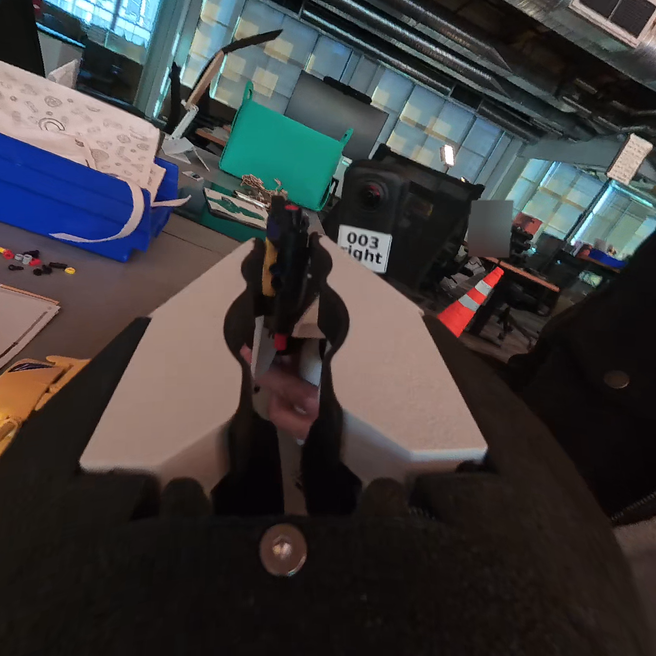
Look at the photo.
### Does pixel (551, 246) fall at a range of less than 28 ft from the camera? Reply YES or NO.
YES

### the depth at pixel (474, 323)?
12.2 ft

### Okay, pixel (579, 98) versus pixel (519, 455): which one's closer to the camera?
pixel (519, 455)

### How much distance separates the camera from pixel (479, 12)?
14.4 ft

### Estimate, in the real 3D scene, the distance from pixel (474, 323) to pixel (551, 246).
6.8 ft

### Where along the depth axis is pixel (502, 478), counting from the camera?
0.2 ft

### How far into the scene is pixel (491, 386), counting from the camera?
0.3 ft

